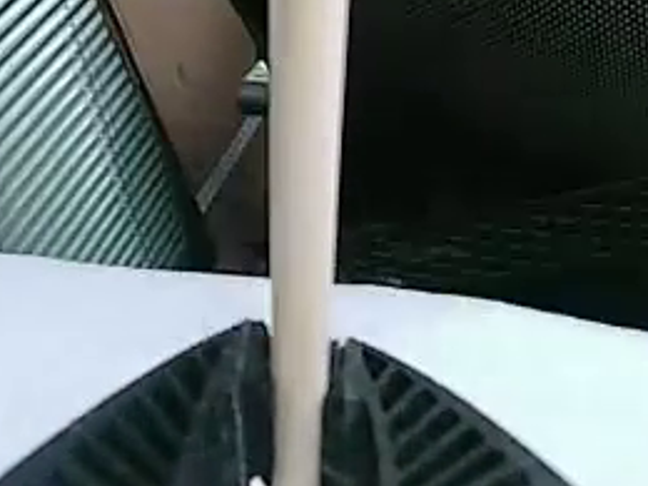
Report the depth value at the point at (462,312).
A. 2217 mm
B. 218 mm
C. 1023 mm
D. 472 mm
D

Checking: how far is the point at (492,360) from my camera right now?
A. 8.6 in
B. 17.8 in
B

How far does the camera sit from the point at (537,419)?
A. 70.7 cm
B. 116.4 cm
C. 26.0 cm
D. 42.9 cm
D

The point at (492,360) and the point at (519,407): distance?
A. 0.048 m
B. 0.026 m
B

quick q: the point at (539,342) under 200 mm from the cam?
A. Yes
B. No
B

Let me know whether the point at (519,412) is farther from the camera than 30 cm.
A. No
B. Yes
B

